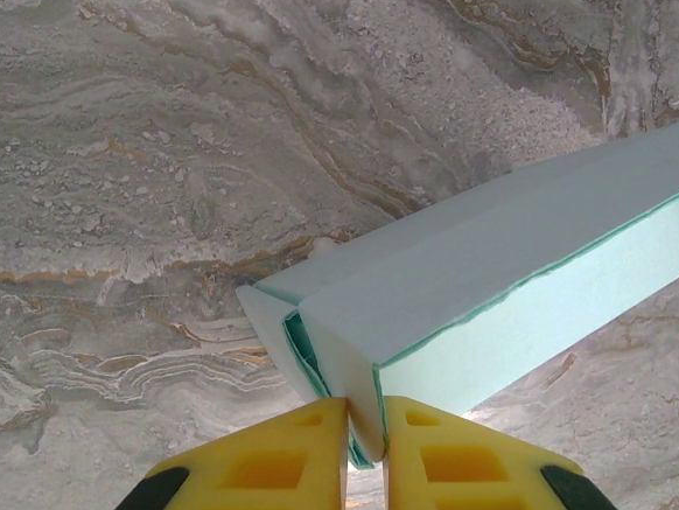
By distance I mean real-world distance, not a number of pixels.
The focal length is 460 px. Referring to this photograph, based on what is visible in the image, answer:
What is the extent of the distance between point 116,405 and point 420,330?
0.481ft

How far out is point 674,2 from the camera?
28.5 centimetres

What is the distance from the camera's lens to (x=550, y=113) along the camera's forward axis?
9.90 inches

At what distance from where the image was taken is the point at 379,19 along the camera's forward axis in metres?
0.221

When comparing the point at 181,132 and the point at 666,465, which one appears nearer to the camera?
the point at 181,132

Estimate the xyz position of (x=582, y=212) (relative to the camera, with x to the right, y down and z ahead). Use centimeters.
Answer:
(6.3, -1.1, 11.5)

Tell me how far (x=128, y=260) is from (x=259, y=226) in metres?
0.054

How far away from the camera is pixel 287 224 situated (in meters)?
0.205

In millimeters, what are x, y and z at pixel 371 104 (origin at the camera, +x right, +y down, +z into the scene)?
(16, -72, 219)

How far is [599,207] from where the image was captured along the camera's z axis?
0.115m

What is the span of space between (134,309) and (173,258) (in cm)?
2.5

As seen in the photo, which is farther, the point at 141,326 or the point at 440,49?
the point at 440,49

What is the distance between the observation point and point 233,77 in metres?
0.199

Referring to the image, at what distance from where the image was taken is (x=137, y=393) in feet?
0.608

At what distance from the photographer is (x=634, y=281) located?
0.121 meters

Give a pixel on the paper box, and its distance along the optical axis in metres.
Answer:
(503, 262), 0.104 metres

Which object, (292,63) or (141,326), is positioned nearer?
(141,326)

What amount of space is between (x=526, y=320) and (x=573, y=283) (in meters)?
0.016
